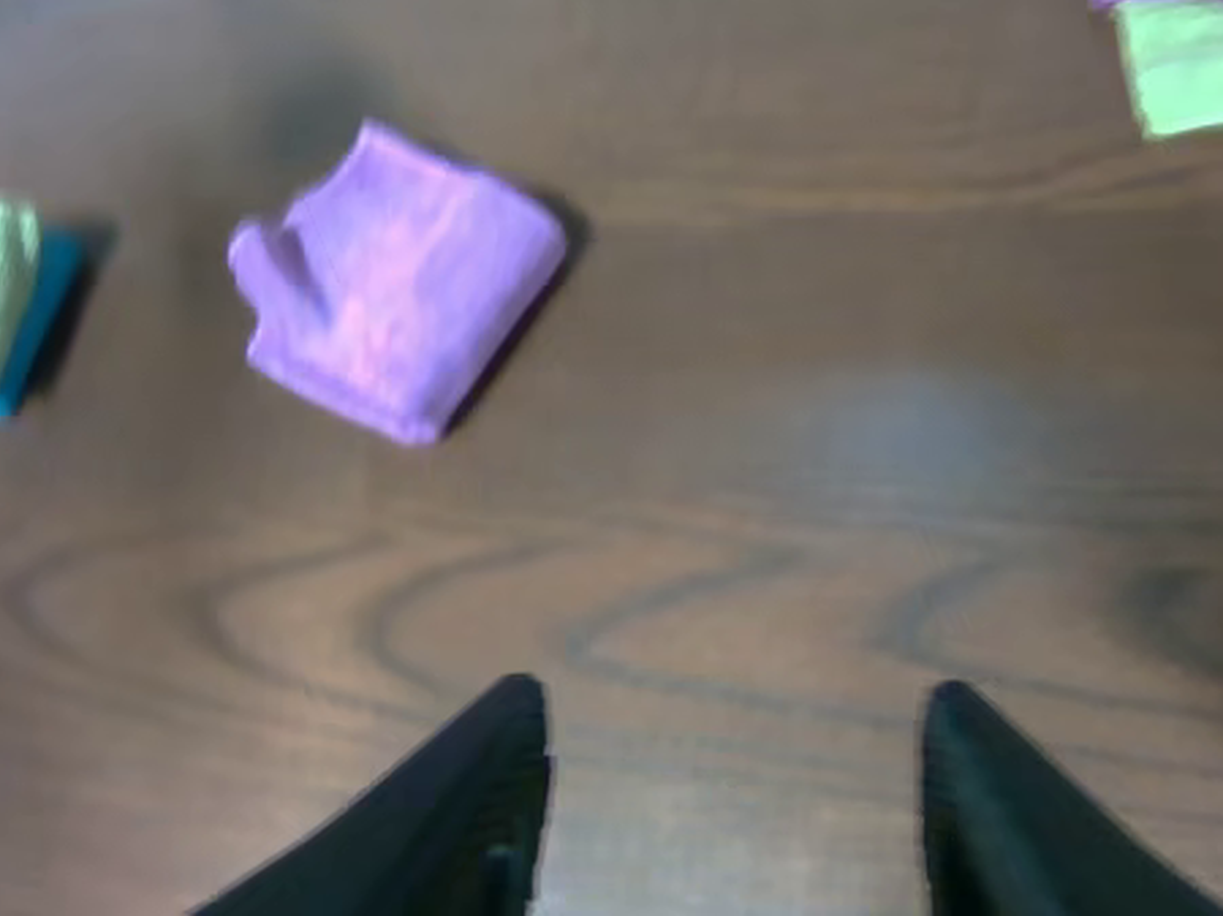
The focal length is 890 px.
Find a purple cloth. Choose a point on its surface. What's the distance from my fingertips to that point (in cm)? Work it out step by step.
Where the fingertips would meet: at (729, 746), depth ≈ 9.5 cm
Purple cloth: at (403, 265), depth ≈ 44.6 cm
Ahead = object depth − fingertip depth = 44.6 − 9.5 = 35.1 cm
Right of the fingertips ≈ -16.6 cm
Down from the fingertips ≈ -11.5 cm
Distance = √(ahead² + right² + down²) = √(35.1² + (-16.6)² + (-11.5)²) = 40.5 cm
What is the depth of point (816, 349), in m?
0.42
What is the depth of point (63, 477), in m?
0.48
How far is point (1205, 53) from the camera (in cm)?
44.4
